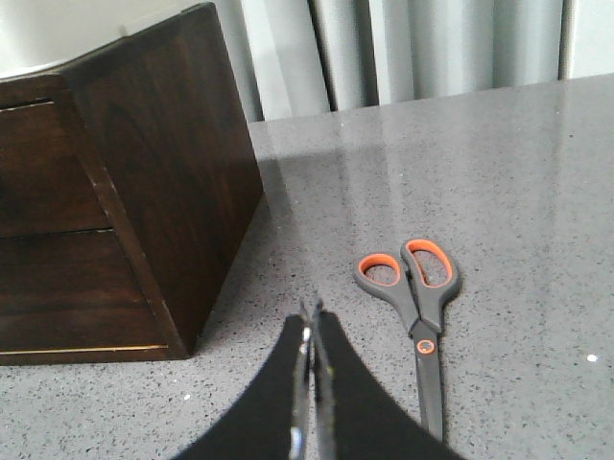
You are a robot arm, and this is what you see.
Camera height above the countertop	24.5cm
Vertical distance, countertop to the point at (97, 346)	2.0cm
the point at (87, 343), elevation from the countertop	2.3cm
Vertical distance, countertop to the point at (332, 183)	0.0cm
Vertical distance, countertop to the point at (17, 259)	10.2cm
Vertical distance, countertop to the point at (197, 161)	11.2cm
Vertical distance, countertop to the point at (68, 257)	10.1cm
